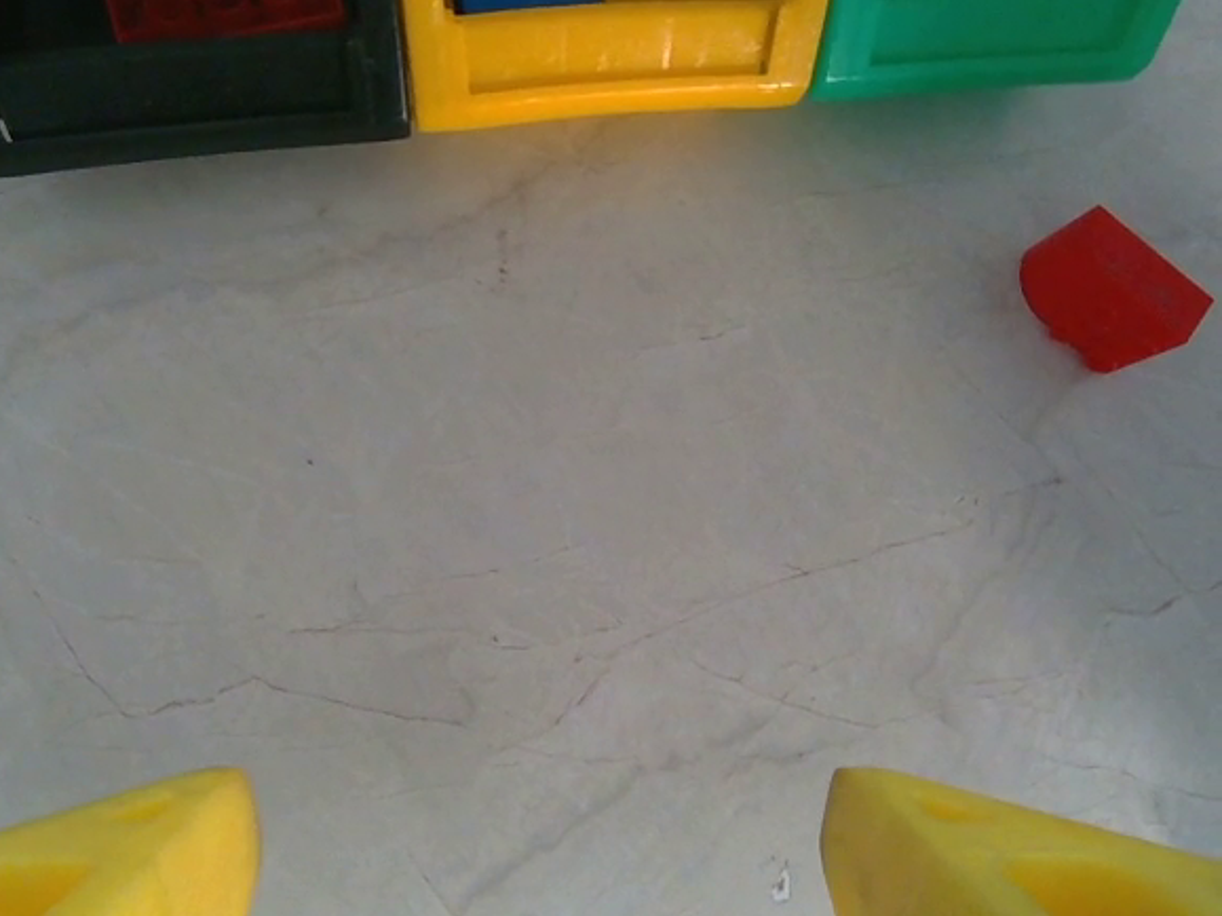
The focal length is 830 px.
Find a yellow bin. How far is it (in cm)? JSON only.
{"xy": [642, 49], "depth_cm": 23.3}
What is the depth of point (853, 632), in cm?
25.6
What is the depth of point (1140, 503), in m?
0.277
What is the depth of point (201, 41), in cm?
21.2
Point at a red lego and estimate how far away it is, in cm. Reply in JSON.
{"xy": [1098, 285], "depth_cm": 25.8}
